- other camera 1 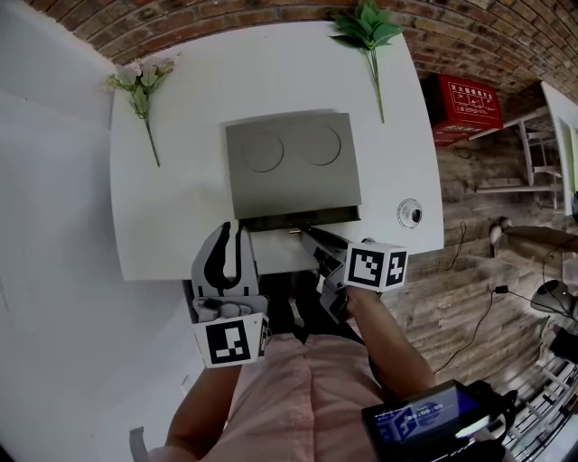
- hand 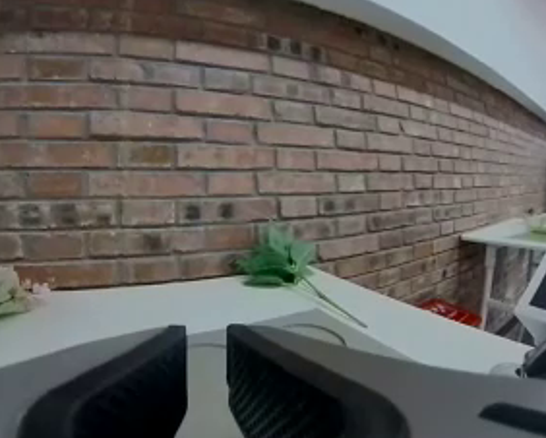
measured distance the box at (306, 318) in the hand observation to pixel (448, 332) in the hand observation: 22.8 centimetres.
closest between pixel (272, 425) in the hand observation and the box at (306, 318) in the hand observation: Pixel (272, 425) in the hand observation.
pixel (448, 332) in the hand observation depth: 40.6 centimetres.
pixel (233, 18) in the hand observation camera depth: 60.2 centimetres.
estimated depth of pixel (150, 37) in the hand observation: 50.7 centimetres.
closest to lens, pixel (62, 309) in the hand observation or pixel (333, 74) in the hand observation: Pixel (62, 309) in the hand observation.
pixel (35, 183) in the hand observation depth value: 42.2 centimetres.
